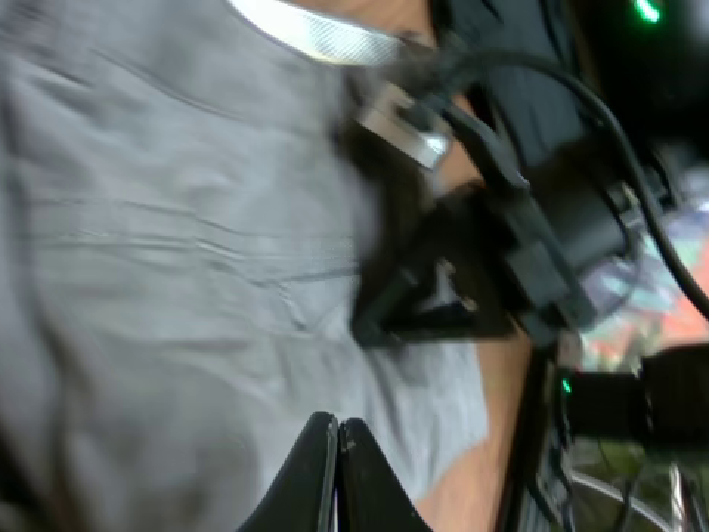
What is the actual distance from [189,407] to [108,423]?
2.8 centimetres

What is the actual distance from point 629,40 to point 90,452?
0.237m

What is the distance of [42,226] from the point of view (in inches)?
5.60

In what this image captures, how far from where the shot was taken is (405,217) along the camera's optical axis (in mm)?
281

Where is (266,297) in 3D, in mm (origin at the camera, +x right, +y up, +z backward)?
(-40, -14, -216)

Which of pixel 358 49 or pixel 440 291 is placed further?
pixel 358 49

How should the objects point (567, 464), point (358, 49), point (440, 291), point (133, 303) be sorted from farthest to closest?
point (567, 464) > point (358, 49) > point (440, 291) > point (133, 303)

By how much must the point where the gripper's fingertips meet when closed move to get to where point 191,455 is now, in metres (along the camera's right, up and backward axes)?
(-0.052, -0.031, -0.067)

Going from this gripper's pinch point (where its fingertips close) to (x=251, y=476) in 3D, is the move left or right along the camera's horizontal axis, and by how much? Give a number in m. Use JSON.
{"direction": "left", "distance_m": 0.034}

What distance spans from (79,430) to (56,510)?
2.3 centimetres

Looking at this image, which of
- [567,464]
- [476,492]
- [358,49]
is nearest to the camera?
[358,49]

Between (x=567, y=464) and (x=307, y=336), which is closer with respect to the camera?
(x=307, y=336)

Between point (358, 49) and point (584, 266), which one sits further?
point (358, 49)

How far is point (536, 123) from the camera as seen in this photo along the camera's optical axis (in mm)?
479

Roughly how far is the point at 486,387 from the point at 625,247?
19.6 cm

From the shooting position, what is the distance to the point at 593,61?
0.198 m

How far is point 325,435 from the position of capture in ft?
0.269

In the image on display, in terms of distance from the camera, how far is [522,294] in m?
0.209

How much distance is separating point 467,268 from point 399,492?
165 mm

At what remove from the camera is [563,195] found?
0.700 ft

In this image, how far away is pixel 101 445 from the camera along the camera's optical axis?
14.2 centimetres

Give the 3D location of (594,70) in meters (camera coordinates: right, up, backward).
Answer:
(0.100, 0.082, -0.202)

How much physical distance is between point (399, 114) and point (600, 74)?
0.275 ft

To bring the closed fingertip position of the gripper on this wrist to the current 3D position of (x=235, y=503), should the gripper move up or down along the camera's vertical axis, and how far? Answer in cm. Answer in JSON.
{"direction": "down", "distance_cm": 4.9}

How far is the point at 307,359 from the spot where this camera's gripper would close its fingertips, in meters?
0.129

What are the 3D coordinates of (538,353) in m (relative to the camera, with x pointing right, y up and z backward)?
(0.181, -0.087, -0.477)

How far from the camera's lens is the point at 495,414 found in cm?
39.7
